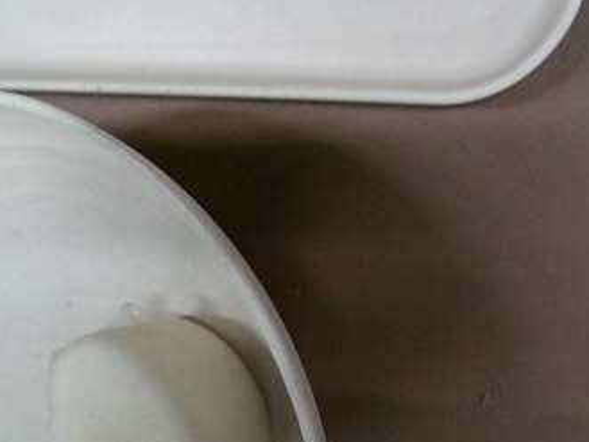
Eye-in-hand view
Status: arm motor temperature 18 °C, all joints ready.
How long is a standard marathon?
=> A standard marathon is about 42.2 kilometres long.
Which object lies further away from the lens, pixel (163, 310) or the spot at (158, 433)? Use a full sentence.
=> Of the two, pixel (163, 310) and the spot at (158, 433), the farther is pixel (163, 310).
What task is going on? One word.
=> Unclear
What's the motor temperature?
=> The arm motor temperature is 18 °C.
Pixel (571, 40) is how far from pixel (469, 206)? Use a full sentence.
=> Going straight from pixel (469, 206) to pixel (571, 40) covers 2.0 inches.
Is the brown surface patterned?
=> No, it looks mostly plain, with a few faint marks.
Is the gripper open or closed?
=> Can't tell, it's not visible
